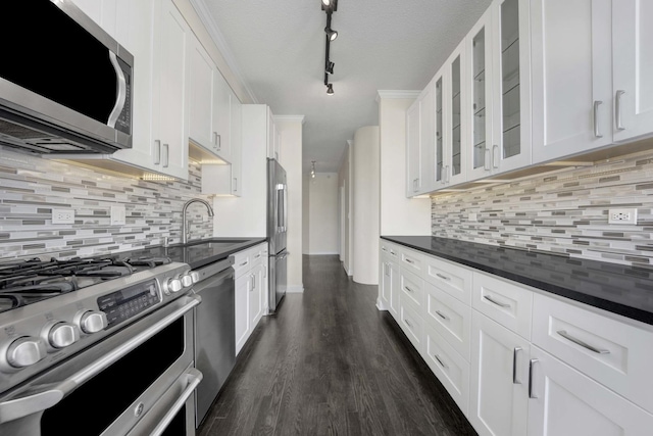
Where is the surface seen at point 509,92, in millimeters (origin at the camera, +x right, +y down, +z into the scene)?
(1061, -727, 1503)

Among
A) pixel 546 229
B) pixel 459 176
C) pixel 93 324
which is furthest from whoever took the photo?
pixel 459 176

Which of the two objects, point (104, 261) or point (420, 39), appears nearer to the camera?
point (104, 261)

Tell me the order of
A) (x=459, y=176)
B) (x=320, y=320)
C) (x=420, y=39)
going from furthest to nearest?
(x=320, y=320) > (x=420, y=39) > (x=459, y=176)

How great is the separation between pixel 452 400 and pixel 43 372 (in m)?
1.92

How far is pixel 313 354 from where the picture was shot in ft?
7.20

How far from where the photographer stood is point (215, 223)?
296 centimetres

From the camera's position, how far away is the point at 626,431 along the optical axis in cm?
65

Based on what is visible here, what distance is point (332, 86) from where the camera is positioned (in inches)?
119

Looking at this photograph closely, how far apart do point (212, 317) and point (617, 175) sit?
2.17 meters

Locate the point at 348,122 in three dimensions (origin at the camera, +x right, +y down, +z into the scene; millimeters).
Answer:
(375, -1637, 4430)

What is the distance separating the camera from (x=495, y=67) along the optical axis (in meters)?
1.59

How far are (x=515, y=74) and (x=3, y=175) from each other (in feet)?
8.05

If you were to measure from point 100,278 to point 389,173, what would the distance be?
3.02 m

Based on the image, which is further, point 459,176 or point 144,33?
point 459,176

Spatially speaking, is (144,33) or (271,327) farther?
(271,327)

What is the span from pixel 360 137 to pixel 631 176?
3901 mm

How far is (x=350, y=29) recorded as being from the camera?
2285 mm

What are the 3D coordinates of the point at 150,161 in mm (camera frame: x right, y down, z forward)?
(-955, -304, 1407)

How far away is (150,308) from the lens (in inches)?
35.1

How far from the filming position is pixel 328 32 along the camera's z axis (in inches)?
82.8

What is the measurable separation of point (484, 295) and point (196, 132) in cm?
208

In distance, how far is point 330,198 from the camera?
8578mm
